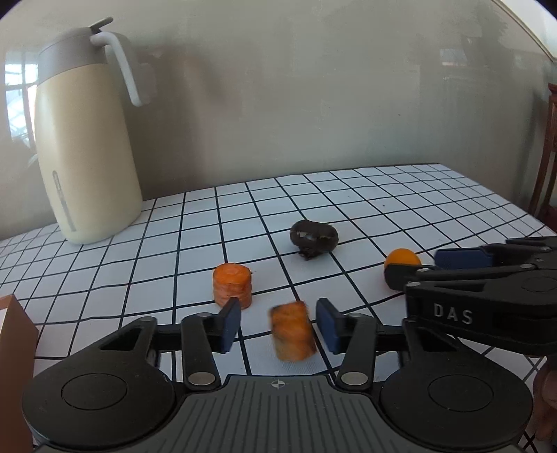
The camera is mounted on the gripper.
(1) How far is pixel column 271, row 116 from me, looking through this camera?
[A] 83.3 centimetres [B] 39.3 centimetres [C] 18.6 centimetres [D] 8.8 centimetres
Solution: [B] 39.3 centimetres
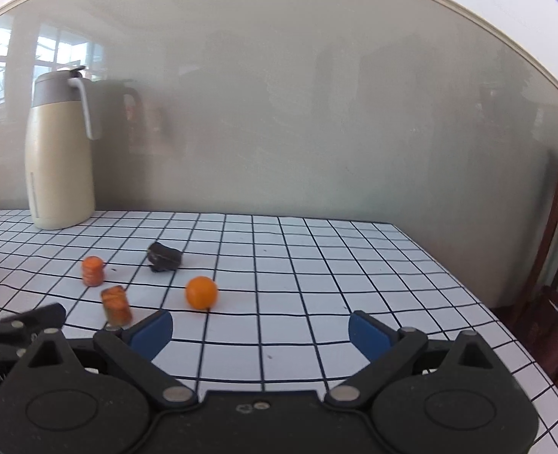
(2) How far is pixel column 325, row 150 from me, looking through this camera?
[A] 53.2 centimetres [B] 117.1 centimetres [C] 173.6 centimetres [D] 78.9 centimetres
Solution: [A] 53.2 centimetres
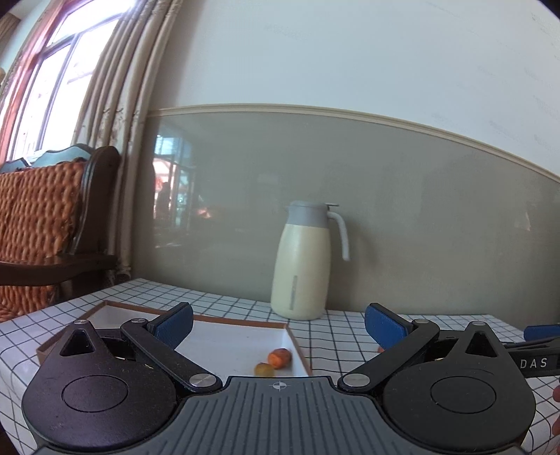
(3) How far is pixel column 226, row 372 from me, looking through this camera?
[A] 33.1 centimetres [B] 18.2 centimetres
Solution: [A] 33.1 centimetres
